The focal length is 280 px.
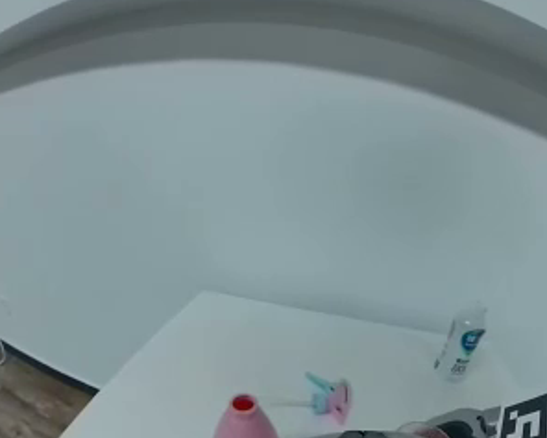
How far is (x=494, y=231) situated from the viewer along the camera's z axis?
0.55 m

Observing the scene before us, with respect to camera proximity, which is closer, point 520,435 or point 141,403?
point 520,435

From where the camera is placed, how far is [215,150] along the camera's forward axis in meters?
0.73

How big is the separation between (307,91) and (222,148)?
24.0 centimetres

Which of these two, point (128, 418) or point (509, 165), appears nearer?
point (128, 418)

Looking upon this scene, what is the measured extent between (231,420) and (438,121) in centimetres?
67.5

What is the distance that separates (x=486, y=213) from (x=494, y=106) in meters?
0.26

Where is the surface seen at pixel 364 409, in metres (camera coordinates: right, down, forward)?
(0.134, 0.304, 0.361)

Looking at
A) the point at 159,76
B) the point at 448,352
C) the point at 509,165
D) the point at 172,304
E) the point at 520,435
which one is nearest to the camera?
the point at 520,435

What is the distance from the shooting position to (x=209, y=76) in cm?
71.3

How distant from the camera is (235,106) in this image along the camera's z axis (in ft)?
2.30

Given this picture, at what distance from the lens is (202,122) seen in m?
0.73

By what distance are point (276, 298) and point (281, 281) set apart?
0.05 meters

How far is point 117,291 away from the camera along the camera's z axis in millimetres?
911

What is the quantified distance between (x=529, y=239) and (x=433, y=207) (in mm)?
278

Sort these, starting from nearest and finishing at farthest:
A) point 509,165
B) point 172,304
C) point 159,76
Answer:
point 509,165 < point 159,76 < point 172,304

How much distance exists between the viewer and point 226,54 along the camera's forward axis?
693mm

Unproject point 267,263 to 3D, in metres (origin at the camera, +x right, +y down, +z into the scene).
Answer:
(-0.019, 0.113, 0.733)

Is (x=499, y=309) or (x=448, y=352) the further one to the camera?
(x=499, y=309)

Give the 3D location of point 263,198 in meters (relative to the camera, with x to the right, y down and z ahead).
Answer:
(-0.025, -0.049, 0.711)

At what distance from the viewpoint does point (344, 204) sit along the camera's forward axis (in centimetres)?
65.3

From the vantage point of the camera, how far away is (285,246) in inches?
27.97

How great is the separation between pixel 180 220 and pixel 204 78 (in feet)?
1.19
